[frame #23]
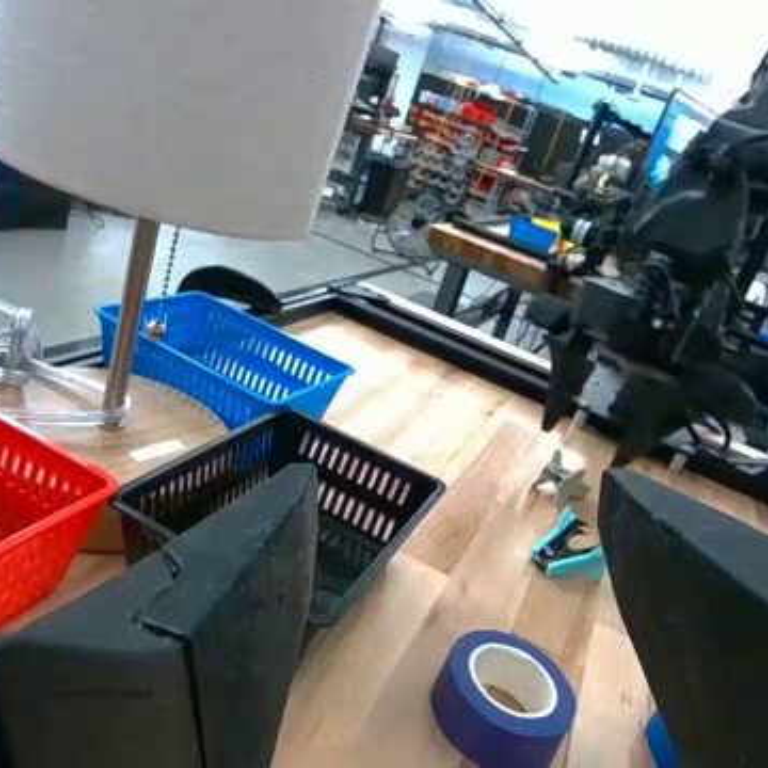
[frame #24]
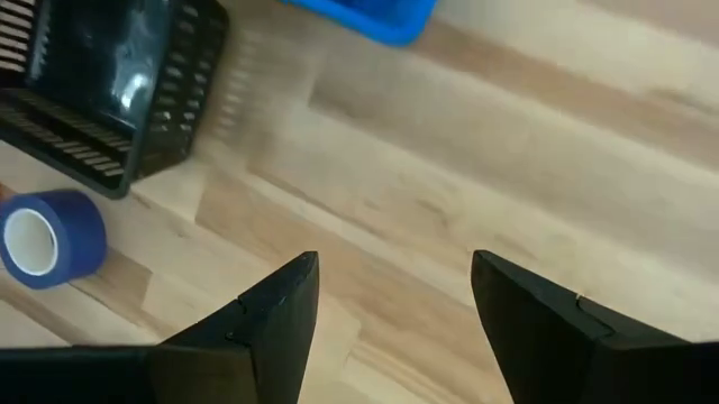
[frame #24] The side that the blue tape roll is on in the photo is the left.
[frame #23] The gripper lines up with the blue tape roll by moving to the right.
